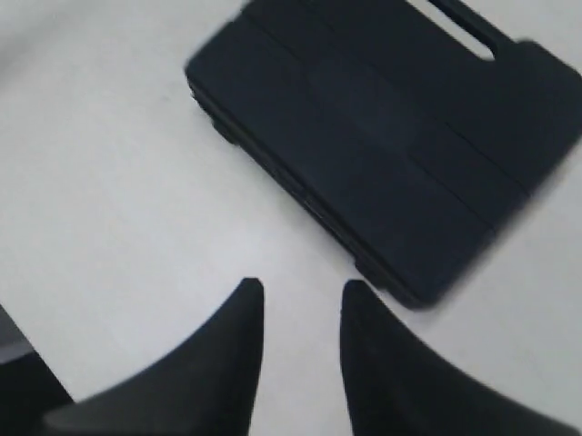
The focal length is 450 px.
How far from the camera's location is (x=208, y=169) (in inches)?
16.76

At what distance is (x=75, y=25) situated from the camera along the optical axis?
1.597ft

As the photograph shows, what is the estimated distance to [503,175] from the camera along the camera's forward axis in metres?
0.35

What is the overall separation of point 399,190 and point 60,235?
292 millimetres

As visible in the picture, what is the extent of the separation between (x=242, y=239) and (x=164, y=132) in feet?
0.45

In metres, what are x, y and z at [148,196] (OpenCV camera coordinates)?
(-0.130, -0.002, 0.412)

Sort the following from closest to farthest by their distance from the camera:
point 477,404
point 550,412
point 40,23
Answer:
point 477,404 < point 550,412 < point 40,23

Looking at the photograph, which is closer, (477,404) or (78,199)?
(477,404)

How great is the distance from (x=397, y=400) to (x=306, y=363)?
0.31m

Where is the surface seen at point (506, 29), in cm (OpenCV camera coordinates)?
(23.9, -18.8, 50.1)

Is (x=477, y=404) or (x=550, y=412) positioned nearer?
(x=477, y=404)

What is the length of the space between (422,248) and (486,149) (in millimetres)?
98

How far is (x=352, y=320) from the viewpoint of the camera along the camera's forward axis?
101mm

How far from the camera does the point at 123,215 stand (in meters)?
0.40

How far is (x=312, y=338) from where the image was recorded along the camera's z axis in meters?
0.37

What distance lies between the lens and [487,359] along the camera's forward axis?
36.7 cm

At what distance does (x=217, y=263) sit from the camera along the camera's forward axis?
1.280 ft

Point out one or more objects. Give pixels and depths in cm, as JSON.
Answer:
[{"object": "toolbox", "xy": [391, 126], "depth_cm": 36.3}]
